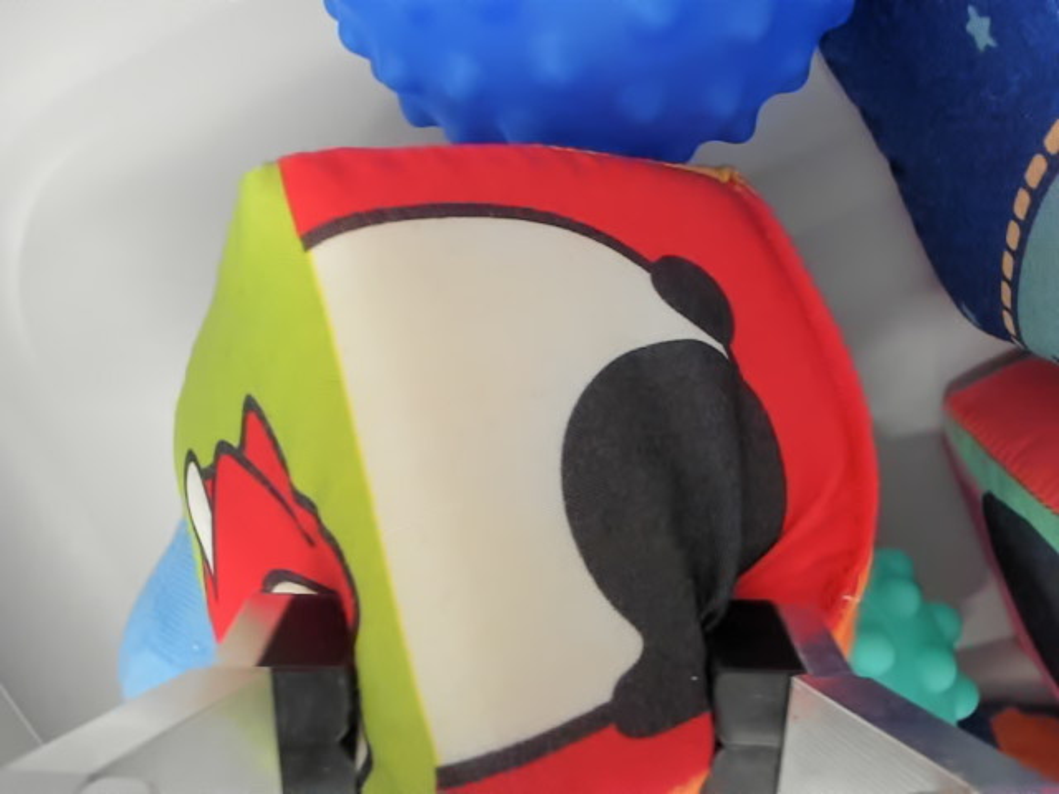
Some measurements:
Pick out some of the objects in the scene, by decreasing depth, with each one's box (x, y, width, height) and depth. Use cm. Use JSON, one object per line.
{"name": "white plastic bin", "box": [0, 0, 1011, 739], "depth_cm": 17.9}
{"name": "red and green fabric toy", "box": [945, 356, 114, 335], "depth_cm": 17.1}
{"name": "dark blue fabric toy", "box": [822, 0, 237, 359], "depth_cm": 12.7}
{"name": "blue spiky ball", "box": [326, 0, 528, 162], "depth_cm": 10.7}
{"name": "red and green fabric toy", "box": [175, 147, 700, 647], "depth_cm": 9.7}

